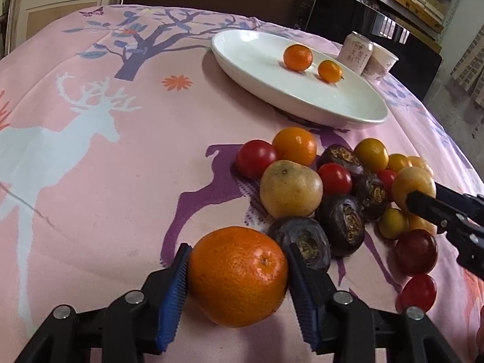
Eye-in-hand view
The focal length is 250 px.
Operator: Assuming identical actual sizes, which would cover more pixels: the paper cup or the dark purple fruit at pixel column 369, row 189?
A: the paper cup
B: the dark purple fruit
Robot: B
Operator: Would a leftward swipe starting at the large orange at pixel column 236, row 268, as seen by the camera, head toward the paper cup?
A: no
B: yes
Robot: A
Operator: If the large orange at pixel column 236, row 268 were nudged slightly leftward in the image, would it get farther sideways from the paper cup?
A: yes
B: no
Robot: A
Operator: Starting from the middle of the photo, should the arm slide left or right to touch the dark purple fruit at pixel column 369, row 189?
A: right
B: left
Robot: A
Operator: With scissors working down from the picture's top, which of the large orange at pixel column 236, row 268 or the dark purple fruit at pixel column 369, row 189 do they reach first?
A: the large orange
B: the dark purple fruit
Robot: B
